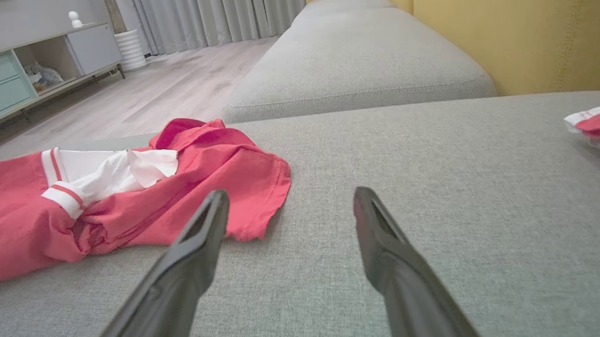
Q1. Checking: how far is the surface at (281, 262) from my camera right now? I need it in inches. Number only.
A1. 8.3

Q2. How far does the camera sit from the surface at (502, 23)? I need it in inches. Number only.
A2. 25.0

Q3. is the surface at (311, 39) behind the surface at (513, 246) depth-wise
Return a boolean.
A3. true

Q4. Is the surface at (85, 16) nearer to the camera than the surface at (506, 279), or the other way round?
A4. surface at (506, 279)

Q5. So how far away from us is the surface at (79, 315) in this picture? I need it in inches. Number only.
A5. 7.9

Q6. Give an estimate of the distance between the surface at (85, 16) and the surface at (513, 246). I need it in inches. Number only.
A6. 145.6

